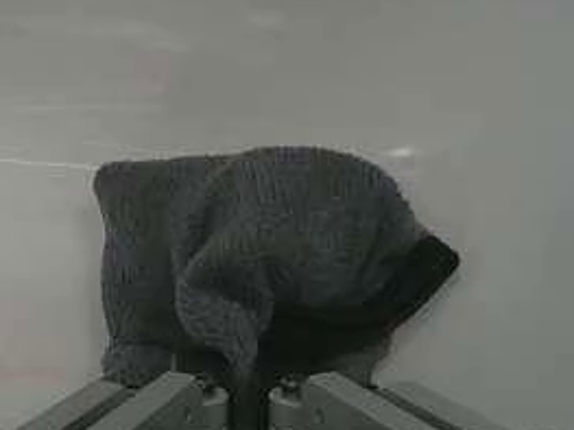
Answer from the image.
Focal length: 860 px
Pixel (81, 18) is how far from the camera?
Roughly 25.9 cm
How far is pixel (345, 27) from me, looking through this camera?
Roughly 24.5 cm
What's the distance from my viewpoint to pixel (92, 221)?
Roughly 28.0 cm
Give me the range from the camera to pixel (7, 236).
Roughly 27.5 cm
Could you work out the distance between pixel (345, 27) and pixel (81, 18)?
Roughly 8.2 cm
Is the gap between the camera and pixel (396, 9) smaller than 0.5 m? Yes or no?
Yes
